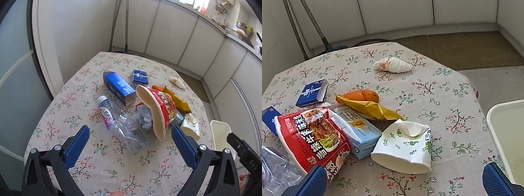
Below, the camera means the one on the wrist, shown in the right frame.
Teleop here, how wide is the crumpled white paper cup seen at (405, 148) so I can set the jaws in cm? Answer: 7.9 cm
what depth is the crumpled white paper cup seen at (405, 148) at
Report lengths in cm. Answer: 27.5 cm
Which would the camera see as farther away: the yellow wrapper seen at (371, 107) or the balled white tissue seen at (393, 64)? Answer: the balled white tissue
How far back from the lens is the light blue carton seen at (360, 136) in cm? Answer: 28.3 cm
Quick one: depth of the orange carrot seen at (360, 95) in cm? Answer: 38.5 cm
